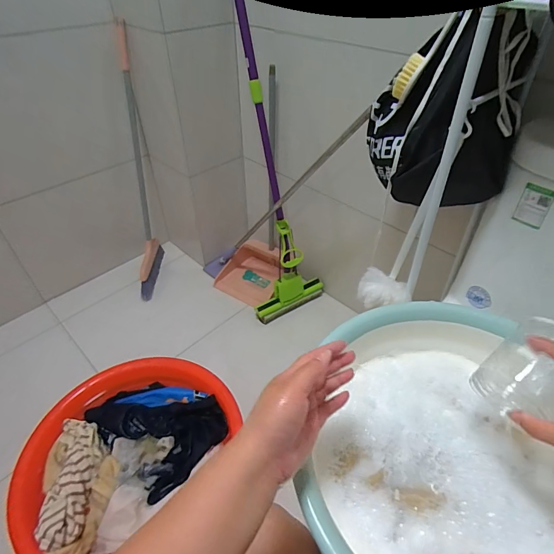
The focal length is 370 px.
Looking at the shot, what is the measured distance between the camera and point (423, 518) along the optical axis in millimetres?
407

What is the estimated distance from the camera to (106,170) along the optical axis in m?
1.429

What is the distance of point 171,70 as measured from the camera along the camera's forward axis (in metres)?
1.100

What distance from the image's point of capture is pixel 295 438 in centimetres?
31.9

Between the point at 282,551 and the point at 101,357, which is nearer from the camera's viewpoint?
the point at 282,551

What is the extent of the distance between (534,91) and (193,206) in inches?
40.92

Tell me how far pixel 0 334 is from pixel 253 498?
1476mm

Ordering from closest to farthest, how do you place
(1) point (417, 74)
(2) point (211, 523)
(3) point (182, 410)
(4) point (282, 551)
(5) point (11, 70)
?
(2) point (211, 523)
(4) point (282, 551)
(1) point (417, 74)
(3) point (182, 410)
(5) point (11, 70)

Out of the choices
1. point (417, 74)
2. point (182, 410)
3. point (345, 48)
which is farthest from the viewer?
point (345, 48)

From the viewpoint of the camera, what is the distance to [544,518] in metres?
0.404

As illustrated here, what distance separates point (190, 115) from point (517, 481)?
4.028ft

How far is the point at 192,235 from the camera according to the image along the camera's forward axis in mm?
1484

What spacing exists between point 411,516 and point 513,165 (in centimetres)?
55.2

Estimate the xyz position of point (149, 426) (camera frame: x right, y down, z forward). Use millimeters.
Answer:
(-301, 355, 872)

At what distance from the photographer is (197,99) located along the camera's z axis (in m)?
1.197

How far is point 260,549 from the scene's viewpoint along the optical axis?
445mm

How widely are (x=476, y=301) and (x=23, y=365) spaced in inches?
52.33

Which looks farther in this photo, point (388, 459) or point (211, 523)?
point (388, 459)

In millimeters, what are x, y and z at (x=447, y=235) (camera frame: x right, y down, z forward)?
(416, -101, 897)

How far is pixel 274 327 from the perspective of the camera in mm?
1297

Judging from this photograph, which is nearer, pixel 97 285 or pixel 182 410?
pixel 182 410

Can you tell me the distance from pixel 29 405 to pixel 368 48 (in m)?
1.509

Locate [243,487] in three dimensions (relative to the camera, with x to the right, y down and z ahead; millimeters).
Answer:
(-26, 164, 286)
